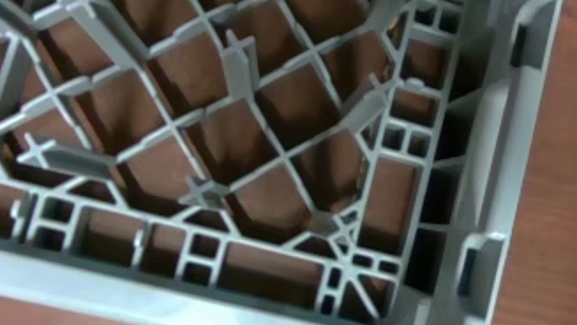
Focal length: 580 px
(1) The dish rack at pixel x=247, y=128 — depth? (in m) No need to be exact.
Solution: 0.30
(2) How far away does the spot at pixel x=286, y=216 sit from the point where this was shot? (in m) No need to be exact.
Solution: 0.29
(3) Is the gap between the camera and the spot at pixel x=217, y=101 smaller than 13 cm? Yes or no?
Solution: no
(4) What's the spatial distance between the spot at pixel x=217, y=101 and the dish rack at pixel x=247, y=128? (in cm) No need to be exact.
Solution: 2
